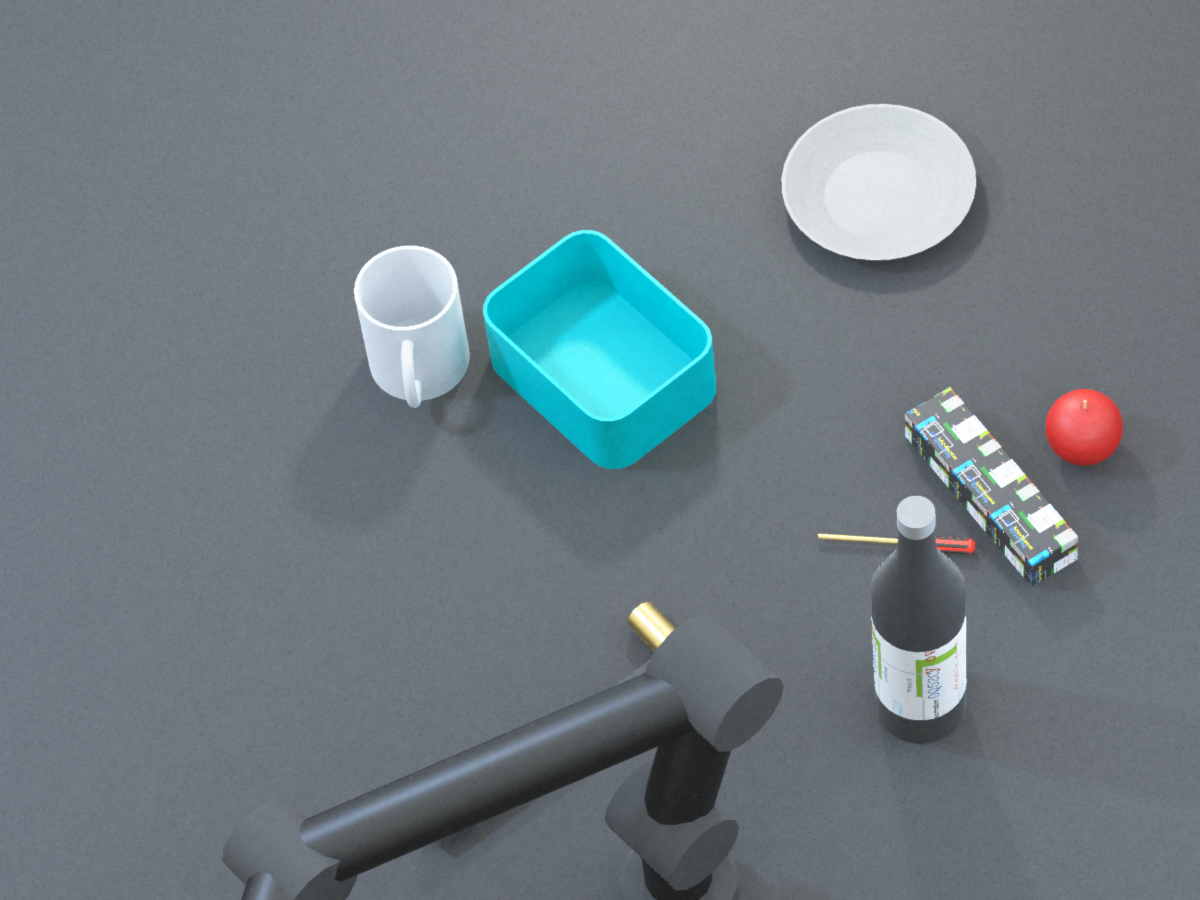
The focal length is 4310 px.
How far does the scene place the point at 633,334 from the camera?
3.836 metres

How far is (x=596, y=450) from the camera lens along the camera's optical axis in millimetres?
3746

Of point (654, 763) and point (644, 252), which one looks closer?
point (654, 763)

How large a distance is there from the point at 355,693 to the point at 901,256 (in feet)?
2.077

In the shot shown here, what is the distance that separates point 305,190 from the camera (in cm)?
395.6

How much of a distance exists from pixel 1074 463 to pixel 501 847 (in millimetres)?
600

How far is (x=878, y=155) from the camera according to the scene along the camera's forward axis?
154.46 inches

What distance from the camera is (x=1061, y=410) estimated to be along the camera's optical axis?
145.47 inches

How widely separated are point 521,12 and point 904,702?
866 millimetres

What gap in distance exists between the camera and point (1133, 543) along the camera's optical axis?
12.080 feet

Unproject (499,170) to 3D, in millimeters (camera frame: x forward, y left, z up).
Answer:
(3951, 92, 256)

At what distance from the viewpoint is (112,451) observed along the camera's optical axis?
3.813 m

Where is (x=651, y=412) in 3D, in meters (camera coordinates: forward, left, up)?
(3.728, -0.045, 0.032)

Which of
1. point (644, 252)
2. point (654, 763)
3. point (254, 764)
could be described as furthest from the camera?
point (644, 252)

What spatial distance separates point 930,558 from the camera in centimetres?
339.6

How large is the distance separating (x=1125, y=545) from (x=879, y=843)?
0.355m

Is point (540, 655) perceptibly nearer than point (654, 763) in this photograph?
No

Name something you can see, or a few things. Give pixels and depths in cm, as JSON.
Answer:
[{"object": "screwdriver", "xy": [941, 542], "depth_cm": 368.2}, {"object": "mug", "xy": [412, 323], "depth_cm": 386.0}]
